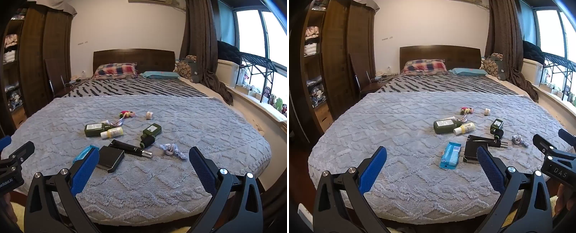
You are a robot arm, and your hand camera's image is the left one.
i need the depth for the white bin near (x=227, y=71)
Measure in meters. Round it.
I'd estimate 0.96 m.
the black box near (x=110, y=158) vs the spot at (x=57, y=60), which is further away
The spot at (x=57, y=60).
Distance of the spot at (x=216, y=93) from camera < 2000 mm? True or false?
True
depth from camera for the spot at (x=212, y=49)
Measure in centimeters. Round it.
101 cm, roughly.
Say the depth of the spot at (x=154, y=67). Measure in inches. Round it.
Its depth is about 71 in.
